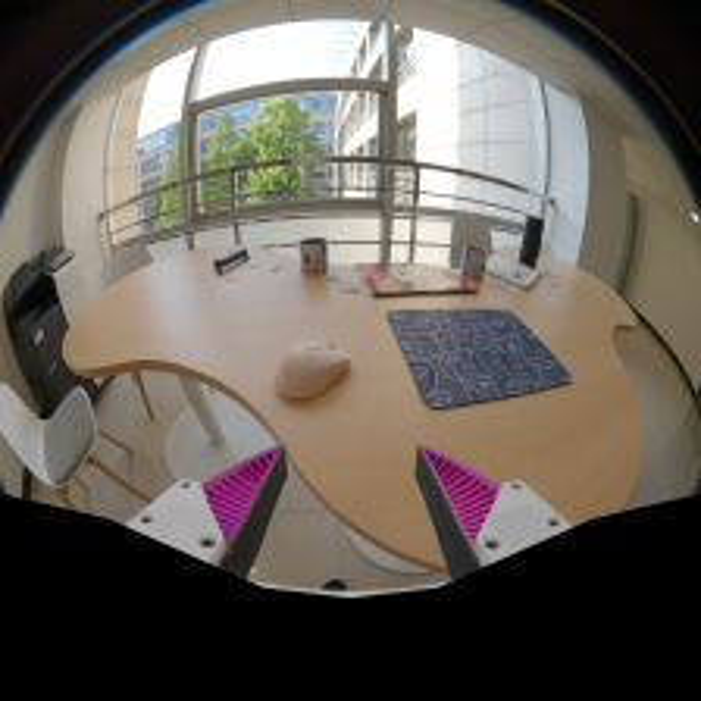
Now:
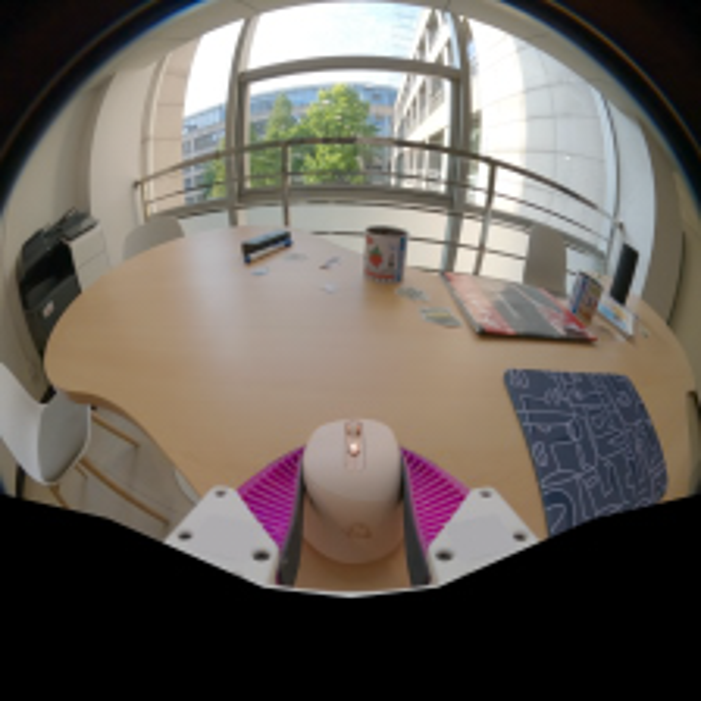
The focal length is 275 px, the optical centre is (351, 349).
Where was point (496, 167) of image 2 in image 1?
[419, 169]
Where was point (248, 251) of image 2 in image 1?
[219, 266]
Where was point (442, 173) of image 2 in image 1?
[373, 181]
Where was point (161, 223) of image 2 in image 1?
[130, 252]
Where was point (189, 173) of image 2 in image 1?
[148, 203]
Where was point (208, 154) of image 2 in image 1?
[164, 185]
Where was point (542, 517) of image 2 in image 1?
[409, 374]
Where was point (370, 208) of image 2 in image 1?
[311, 220]
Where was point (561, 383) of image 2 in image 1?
[431, 314]
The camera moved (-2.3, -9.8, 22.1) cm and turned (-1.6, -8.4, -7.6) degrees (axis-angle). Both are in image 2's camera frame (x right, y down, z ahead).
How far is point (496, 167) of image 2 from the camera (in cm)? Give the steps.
Same point in image 1: (419, 169)
Lens distortion: too large to triangulate
Estimated depth ~ 123.6 cm
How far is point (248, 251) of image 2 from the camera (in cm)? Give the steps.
Same point in image 1: (219, 266)
Lens distortion: too large to triangulate
Estimated depth ~ 54.8 cm
